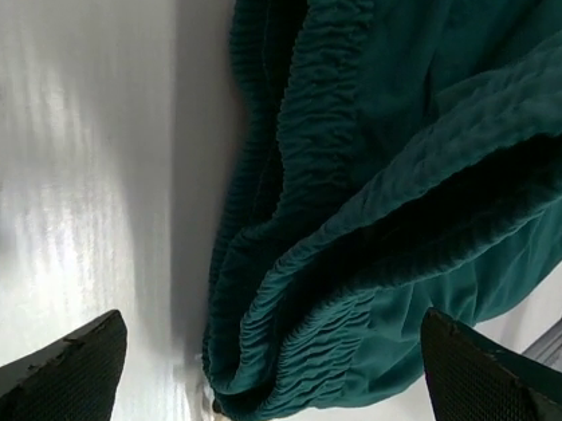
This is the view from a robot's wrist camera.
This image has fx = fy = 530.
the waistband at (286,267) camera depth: 16.7cm
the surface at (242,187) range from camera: 21.3cm
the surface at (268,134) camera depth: 20.6cm
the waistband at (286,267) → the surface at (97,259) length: 6.8cm
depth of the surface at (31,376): 9.3cm
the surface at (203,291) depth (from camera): 22.2cm
